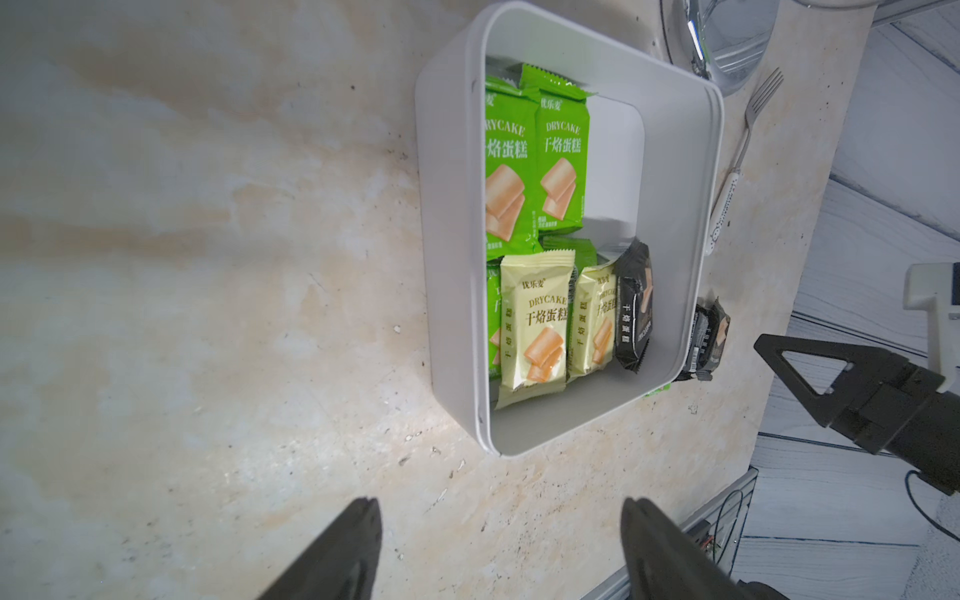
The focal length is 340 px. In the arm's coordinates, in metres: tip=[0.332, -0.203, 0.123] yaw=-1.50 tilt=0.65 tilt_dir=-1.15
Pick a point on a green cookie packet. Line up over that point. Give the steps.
Green cookie packet: pixel (515, 192)
Spot straight below the gripper: (371, 370)
Offset right in the picture ≈ 0.063 m
Offset up in the picture ≈ 0.084 m
Picture right, in the arm's axes = (cos(yaw), sin(yaw)) = (cos(-1.50), sin(-1.50)) = (0.071, -0.997)
Picture up, in the arm's axes = (-sin(yaw), cos(yaw)) = (0.997, 0.071)
Move = offset right * picture right + offset up * picture up = 0.063 * (0.071, -0.997) + 0.084 * (0.997, 0.071) = (0.088, -0.057) m
New position = tip + move = (0.332, -0.203) + (0.088, -0.057) = (0.420, -0.260) m
Length of the move = sqrt(0.088^2 + (-0.057)^2) = 0.105 m
Lined up to begin with (within 0.02 m)? 0.105 >= 0.02, so no
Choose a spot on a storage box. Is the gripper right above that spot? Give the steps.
Storage box: pixel (655, 107)
Spot straight below the gripper: (371, 370)
Offset right in the picture ≈ 0.185 m
Offset up in the picture ≈ 0.137 m
Picture right, in the arm's axes = (cos(yaw), sin(yaw)) = (cos(-1.50), sin(-1.50)) = (0.071, -0.997)
Picture up, in the arm's axes = (-sin(yaw), cos(yaw)) = (0.997, 0.071)
Move = offset right * picture right + offset up * picture up = 0.185 * (0.071, -0.997) + 0.137 * (0.997, 0.071) = (0.150, -0.175) m
New position = tip + move = (0.332, -0.203) + (0.150, -0.175) = (0.482, -0.378) m
Length of the move = sqrt(0.150^2 + (-0.175)^2) = 0.230 m
Lined up (within 0.02 m)? 0.230 >= 0.02, so no
